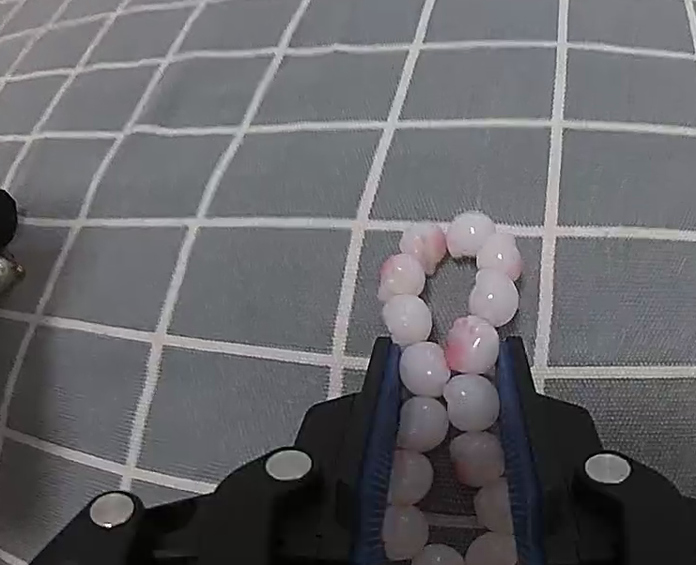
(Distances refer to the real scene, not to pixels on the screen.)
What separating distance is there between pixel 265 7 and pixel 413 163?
10.8 cm

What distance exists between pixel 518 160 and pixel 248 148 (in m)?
0.084

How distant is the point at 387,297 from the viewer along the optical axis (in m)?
0.138

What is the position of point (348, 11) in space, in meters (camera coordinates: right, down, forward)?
(-0.002, -0.102, 0.203)

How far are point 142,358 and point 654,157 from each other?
0.511ft

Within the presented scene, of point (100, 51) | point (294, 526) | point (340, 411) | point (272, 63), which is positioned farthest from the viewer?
point (100, 51)

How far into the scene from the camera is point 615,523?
0.208 ft

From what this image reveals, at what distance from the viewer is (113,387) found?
0.495 feet

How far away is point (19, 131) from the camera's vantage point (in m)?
0.213

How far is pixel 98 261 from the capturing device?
0.171 meters

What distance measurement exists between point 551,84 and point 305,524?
151 mm

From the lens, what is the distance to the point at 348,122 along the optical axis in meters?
0.175

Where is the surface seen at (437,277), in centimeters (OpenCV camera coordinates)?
(2.2, -0.1, 14.4)

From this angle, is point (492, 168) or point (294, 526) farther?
point (492, 168)

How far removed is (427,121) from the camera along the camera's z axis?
169 mm

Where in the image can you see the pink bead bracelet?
(451, 384)

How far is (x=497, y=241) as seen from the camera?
138mm

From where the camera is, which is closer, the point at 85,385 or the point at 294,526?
the point at 294,526
